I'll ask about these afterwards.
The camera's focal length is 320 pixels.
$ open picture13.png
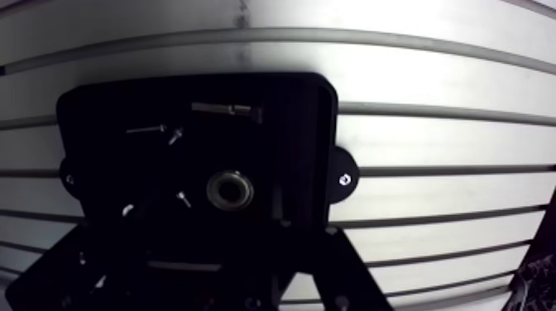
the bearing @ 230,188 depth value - 22.8 cm
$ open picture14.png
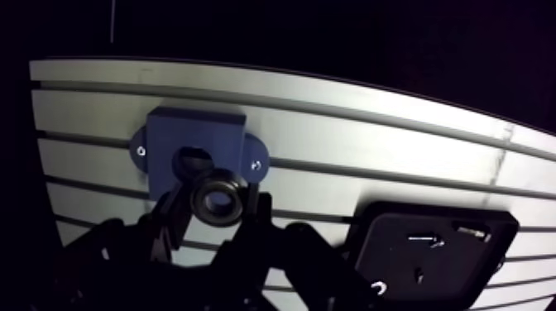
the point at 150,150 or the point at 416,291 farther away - the point at 416,291
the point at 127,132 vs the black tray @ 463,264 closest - the point at 127,132
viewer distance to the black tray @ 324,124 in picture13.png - 20.5 cm
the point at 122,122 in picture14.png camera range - 24.9 cm
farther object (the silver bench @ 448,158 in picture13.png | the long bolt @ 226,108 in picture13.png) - the silver bench
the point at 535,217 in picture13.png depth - 26.4 cm
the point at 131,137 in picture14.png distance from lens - 24.5 cm
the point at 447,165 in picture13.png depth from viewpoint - 23.3 cm
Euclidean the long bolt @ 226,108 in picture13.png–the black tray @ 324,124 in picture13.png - 6.4 cm
